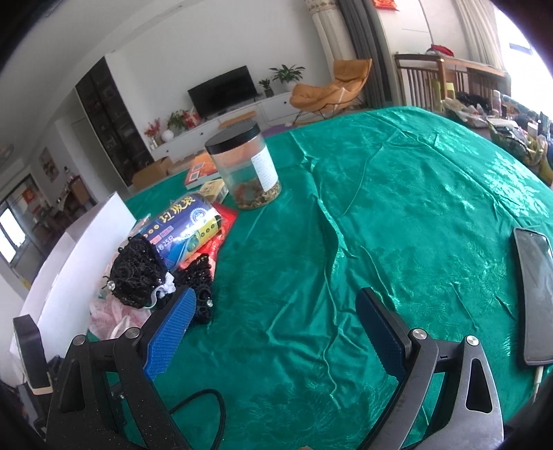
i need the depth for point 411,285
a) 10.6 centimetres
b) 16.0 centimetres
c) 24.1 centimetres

b

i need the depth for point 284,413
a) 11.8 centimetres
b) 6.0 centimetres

a

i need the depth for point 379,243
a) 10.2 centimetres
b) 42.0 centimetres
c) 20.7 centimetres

c

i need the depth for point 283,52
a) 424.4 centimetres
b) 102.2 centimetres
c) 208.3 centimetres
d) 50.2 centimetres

c

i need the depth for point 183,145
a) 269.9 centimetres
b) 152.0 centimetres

a

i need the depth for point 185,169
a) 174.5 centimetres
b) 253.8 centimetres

b

